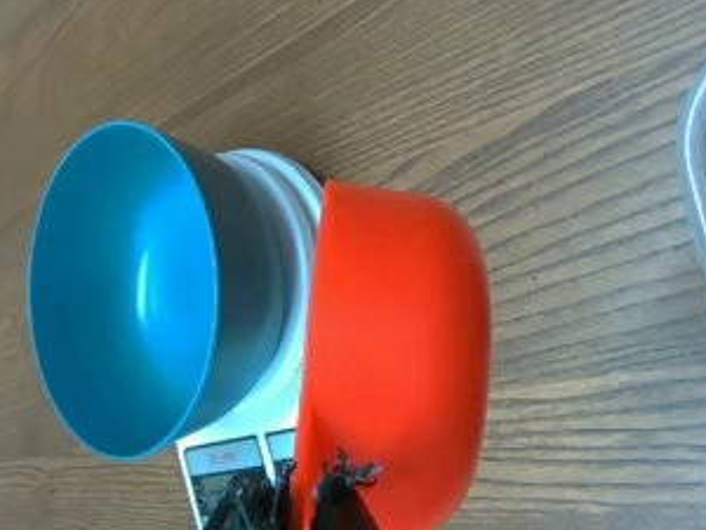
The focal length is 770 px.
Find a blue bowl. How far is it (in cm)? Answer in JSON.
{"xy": [158, 286], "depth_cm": 45.4}
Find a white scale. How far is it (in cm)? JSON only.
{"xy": [241, 446], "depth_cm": 42.9}
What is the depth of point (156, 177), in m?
0.427
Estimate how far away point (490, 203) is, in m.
0.354
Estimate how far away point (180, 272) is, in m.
0.445
